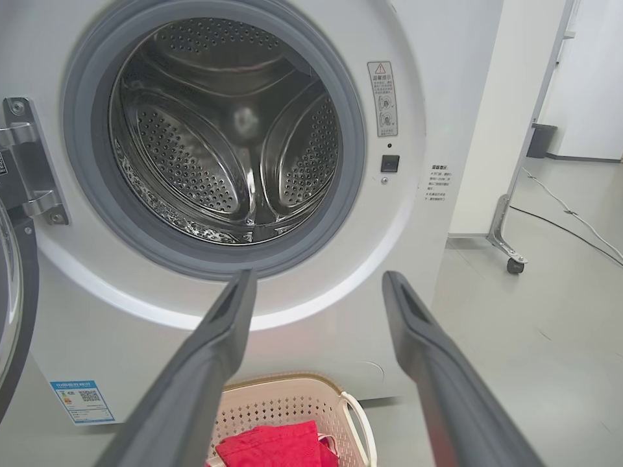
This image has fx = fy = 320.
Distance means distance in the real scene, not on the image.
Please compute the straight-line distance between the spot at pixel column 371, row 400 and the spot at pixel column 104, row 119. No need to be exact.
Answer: The distance from the spot at pixel column 371, row 400 to the spot at pixel column 104, row 119 is 65cm.
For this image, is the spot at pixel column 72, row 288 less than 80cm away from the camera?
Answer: yes
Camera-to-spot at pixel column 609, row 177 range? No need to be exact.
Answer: The camera is separated from the spot at pixel column 609, row 177 by 243cm.
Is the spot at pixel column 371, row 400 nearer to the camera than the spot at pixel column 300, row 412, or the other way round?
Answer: From the camera's viewpoint, the closer of the spot at pixel column 300, row 412 and the spot at pixel column 371, row 400 is the spot at pixel column 300, row 412.
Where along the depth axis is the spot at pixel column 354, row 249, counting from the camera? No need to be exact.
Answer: The range from the camera to the spot at pixel column 354, row 249 is 42cm.
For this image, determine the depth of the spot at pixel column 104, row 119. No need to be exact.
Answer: The distance from the camera to the spot at pixel column 104, row 119 comes out to 37cm.
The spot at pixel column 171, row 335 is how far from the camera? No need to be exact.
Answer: From the viewpoint of this photo, the spot at pixel column 171, row 335 is 45cm away.
